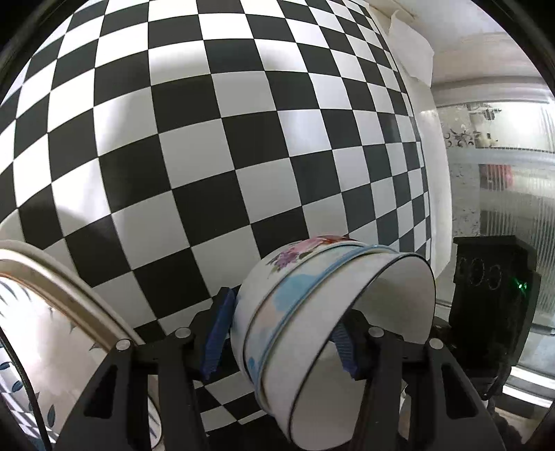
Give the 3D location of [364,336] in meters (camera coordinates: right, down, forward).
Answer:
(0.036, 0.042, 0.078)

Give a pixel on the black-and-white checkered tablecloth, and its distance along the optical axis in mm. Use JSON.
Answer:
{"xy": [208, 138], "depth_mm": 120}

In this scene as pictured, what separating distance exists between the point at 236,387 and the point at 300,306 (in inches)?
5.55

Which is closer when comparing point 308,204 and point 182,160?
point 182,160

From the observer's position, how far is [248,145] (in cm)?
13.3

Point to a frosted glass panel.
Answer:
[503, 173]

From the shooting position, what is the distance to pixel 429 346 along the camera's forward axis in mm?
63

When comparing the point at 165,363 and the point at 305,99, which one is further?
the point at 305,99

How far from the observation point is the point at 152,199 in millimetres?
110

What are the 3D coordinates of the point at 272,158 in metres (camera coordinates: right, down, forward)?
(-0.005, -0.055, 0.142)

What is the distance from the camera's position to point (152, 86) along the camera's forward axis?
9.5cm

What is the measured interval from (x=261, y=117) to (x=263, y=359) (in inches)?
5.75

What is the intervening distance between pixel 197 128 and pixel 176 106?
22 mm

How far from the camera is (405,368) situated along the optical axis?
0.062 m

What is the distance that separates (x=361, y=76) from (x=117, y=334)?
11.89 inches

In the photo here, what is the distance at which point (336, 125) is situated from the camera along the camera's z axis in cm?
16.5

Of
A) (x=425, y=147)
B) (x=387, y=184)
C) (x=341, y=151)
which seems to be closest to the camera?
(x=341, y=151)

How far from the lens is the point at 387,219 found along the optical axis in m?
0.213

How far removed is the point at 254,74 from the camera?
12.5cm
